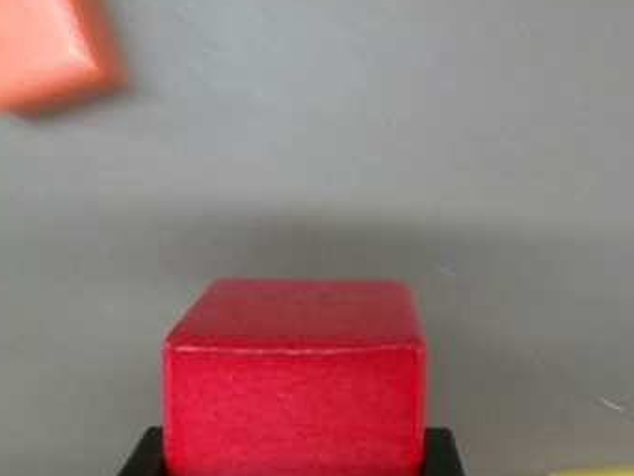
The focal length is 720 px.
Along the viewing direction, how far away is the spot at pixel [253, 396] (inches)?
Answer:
5.6 inches
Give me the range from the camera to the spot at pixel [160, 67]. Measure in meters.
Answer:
0.297 meters
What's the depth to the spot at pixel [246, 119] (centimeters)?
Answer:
30.2 centimeters
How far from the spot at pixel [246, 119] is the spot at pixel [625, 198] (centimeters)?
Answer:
16.9 centimeters
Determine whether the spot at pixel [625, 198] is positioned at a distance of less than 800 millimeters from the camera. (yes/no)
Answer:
Yes
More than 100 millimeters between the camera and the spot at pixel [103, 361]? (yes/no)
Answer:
Yes
